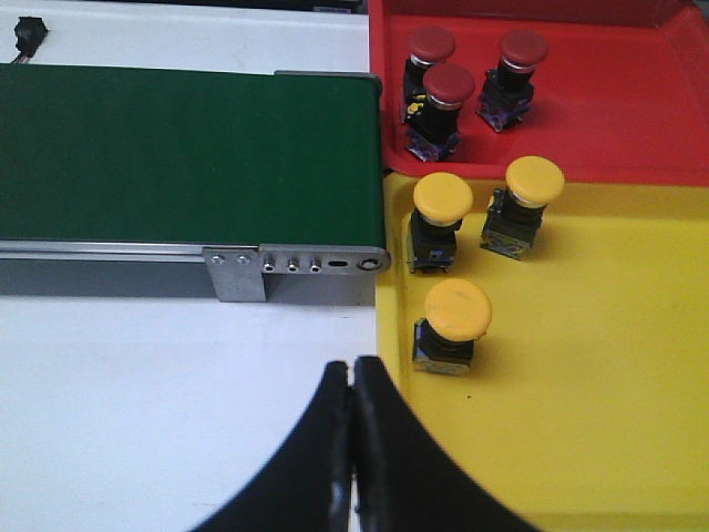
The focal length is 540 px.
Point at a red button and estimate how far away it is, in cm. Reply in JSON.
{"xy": [432, 43], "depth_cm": 41.7}
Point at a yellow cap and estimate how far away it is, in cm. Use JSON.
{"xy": [459, 309], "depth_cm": 30.2}
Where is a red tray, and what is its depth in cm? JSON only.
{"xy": [618, 115], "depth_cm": 49.3}
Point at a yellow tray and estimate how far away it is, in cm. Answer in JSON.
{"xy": [577, 416], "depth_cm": 34.8}
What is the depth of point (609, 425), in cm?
34.6
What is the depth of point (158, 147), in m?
0.360
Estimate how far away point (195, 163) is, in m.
0.355
